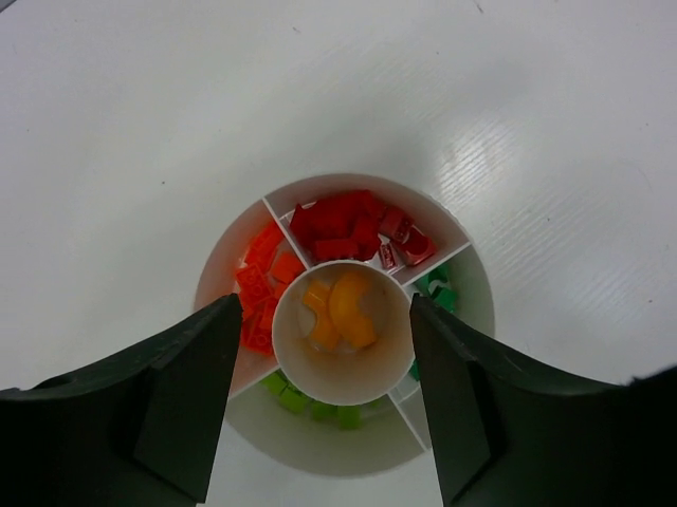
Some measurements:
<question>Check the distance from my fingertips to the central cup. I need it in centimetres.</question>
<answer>7.1</answer>
